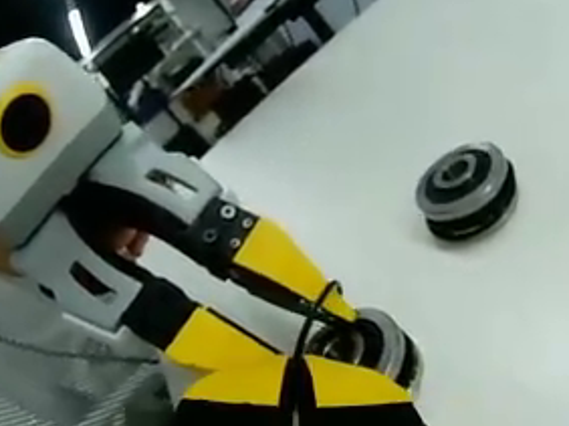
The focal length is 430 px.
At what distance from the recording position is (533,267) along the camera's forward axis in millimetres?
128

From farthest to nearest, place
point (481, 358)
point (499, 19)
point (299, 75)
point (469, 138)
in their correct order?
point (299, 75), point (499, 19), point (469, 138), point (481, 358)

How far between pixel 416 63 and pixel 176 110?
153.37 inches

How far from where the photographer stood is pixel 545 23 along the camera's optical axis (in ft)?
0.77

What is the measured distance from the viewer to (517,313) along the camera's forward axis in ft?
0.40

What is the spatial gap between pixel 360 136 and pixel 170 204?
0.18m

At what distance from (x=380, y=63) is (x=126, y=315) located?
1.172 feet

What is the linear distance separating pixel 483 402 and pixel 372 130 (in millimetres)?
228

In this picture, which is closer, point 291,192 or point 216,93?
point 291,192

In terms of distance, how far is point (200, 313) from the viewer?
13.7 centimetres

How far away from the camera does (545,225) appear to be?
136 millimetres

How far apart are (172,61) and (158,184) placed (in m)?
3.93

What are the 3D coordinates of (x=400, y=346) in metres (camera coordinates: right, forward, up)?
(0.037, 0.131, -0.044)

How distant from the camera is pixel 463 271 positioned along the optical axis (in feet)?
0.50

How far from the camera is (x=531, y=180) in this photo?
0.513 ft

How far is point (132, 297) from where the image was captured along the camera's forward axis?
143mm

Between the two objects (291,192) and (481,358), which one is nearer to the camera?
(481,358)

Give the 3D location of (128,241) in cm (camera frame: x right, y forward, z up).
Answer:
(-8.6, 22.5, -1.8)

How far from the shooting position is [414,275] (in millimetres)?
169

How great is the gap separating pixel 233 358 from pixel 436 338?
0.07 metres

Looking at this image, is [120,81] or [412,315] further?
[120,81]

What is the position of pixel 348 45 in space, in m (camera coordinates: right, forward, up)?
(0.090, 0.565, 0.235)

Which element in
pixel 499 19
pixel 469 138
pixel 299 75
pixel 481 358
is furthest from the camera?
pixel 299 75
